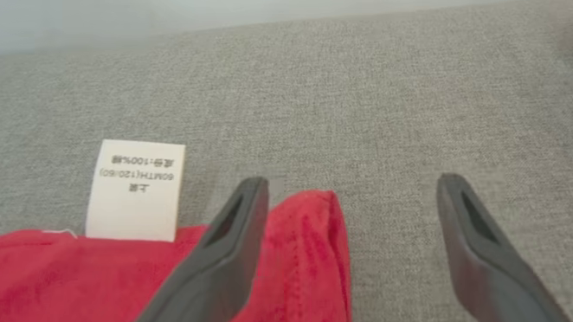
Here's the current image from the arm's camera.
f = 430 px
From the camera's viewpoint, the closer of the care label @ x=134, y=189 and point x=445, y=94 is the care label @ x=134, y=189.
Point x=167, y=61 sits 10 in from the camera.
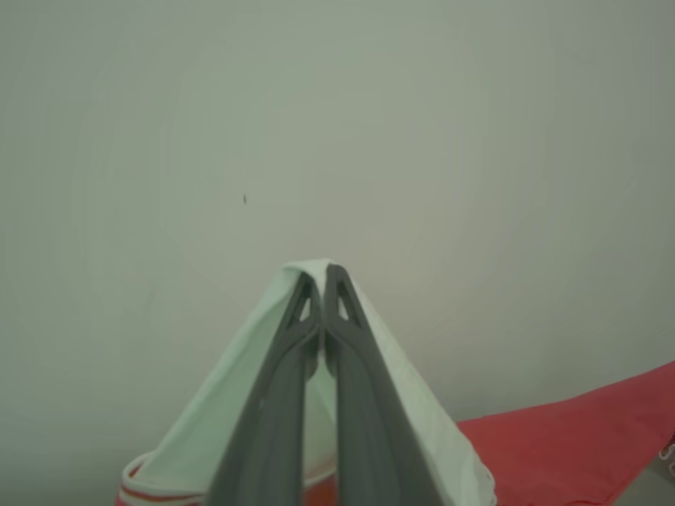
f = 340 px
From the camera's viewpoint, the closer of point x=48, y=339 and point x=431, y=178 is point x=48, y=339.
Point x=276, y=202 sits 15 in from the camera.
